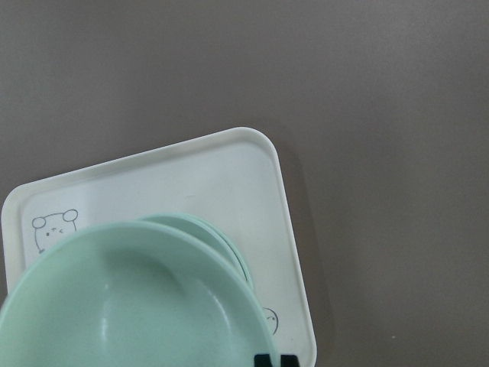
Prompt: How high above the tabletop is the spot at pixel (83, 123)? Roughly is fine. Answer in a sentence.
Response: It's 0.00 m up.

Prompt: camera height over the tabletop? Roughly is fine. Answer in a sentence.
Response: The camera is at 0.30 m.

